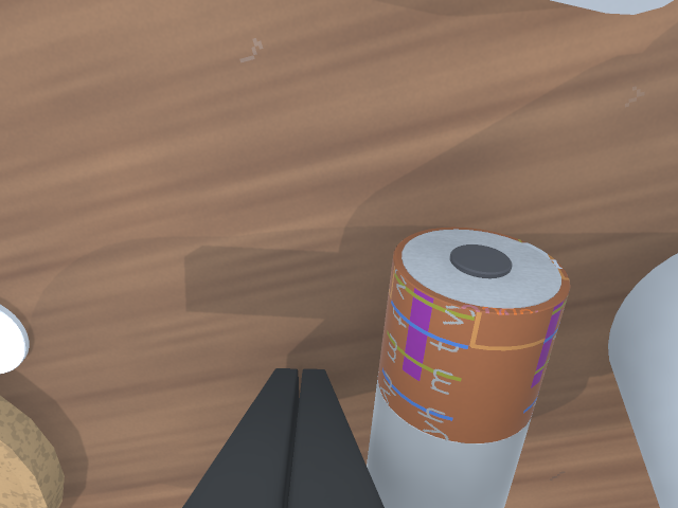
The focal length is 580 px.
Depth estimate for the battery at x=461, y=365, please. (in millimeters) 102mm from the camera.
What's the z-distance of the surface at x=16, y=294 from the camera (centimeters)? That's 13.8cm.
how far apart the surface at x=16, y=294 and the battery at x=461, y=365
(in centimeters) I'd say 10.5cm.
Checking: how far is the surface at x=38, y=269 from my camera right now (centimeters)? 13.5cm or so.
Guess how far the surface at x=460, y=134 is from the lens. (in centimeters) Roughly 11.5cm.
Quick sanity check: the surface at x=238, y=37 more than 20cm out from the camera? No
